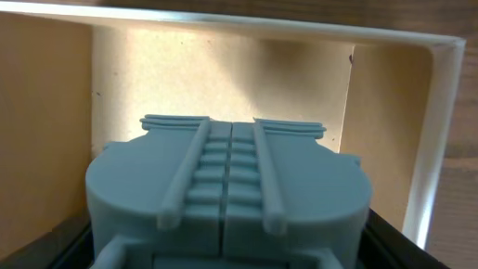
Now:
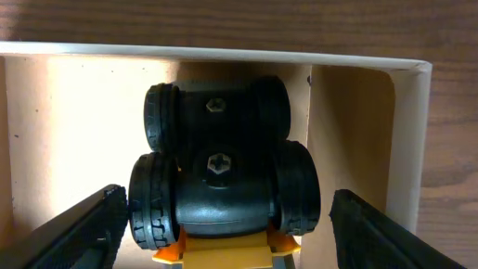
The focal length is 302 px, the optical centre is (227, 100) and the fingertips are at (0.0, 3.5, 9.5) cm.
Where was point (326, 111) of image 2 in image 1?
[366, 84]
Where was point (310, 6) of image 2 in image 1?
out of view
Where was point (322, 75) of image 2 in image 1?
[365, 54]
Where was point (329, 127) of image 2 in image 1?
[369, 96]
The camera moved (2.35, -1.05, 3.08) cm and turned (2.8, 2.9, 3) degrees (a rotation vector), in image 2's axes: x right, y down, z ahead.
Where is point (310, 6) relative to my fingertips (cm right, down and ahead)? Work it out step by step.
Match in image 1: out of view, so can't triangulate
Depth by eye ~ 17.1 cm
Right of the camera = (x - centre x) * depth / focal length = (310 - 227) * 17.1 / 302 = 4.7 cm
Down from the camera = (y - centre y) * depth / focal length = (6 - 100) * 17.1 / 302 = -5.3 cm
From the fingertips = (right, down, depth) - fingertips = (4.7, -5.3, 17.1) - (0.0, 3.5, 9.5) = (4.7, -8.8, 7.6) cm
Between the fingers? no
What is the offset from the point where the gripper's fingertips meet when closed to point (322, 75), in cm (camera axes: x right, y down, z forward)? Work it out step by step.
Match in image 1: (365, 54)
Lens distortion: small
Corrected for the turn = (365, 54) rotated by (-2.8, -2.9, -3) degrees = (344, 63)
Shift in x = 344 - 322 = 22 px
Pixels from centre = 344 - 227 = 117 px
Depth = (focal length * move right - pixels from centre * move ahead) / shift = (302 * 2.35 - 117 * 3.08) / 22 = (709.7 - 360.36) / 22 = 349.34 / 22 = 15.9 cm
Right of the camera = (x - centre x) * depth / focal length = (322 - 227) * 15.9 / 302 = 5.0 cm
Down from the camera = (y - centre y) * depth / focal length = (75 - 100) * 15.9 / 302 = -1.3 cm
From the fingertips = (right, down, depth) - fingertips = (5.0, -1.3, 15.9) - (0.0, 3.5, 9.5) = (5.0, -4.8, 6.4) cm
Between the fingers? no
